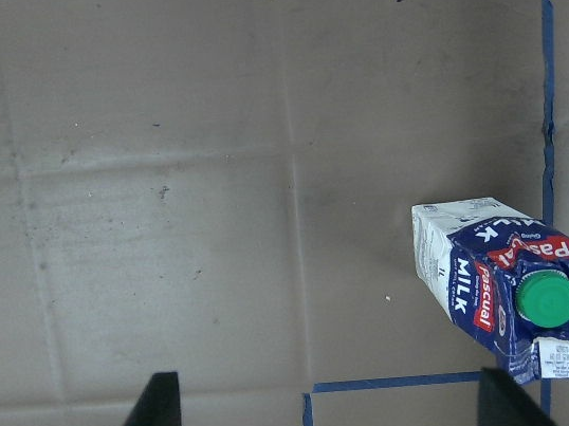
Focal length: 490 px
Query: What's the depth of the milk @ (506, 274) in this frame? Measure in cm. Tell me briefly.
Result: Close to 27.6 cm.
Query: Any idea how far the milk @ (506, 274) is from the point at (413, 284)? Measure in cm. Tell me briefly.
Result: That's roughly 19.5 cm.
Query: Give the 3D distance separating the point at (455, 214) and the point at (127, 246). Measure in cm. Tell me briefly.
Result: It comes to 29.7 cm.
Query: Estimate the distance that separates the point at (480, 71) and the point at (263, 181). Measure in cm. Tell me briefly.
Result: roughly 21.6 cm
